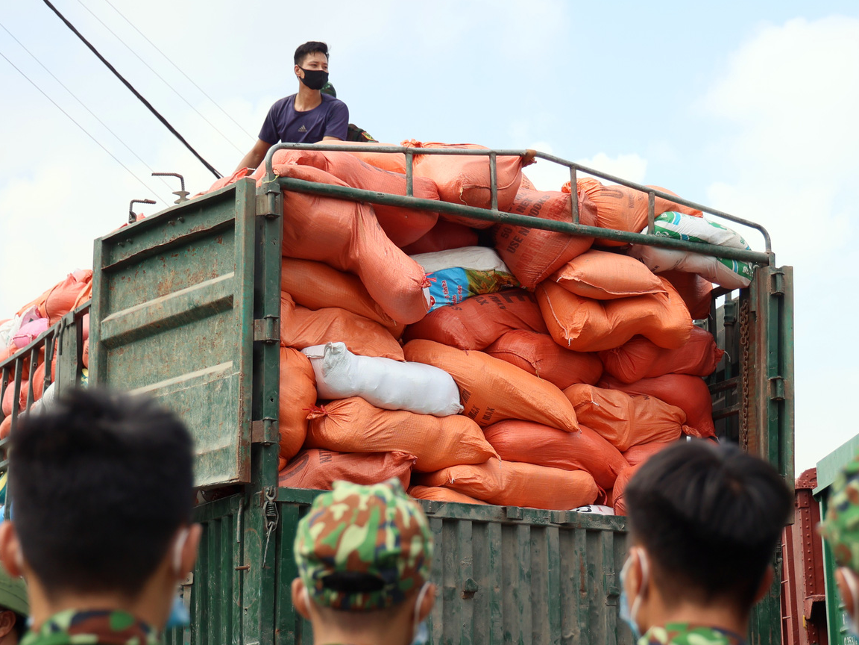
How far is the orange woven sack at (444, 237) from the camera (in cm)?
498.0
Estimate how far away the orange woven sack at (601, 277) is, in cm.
491.4
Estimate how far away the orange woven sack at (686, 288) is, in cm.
540.6
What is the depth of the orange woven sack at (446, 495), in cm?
465.6
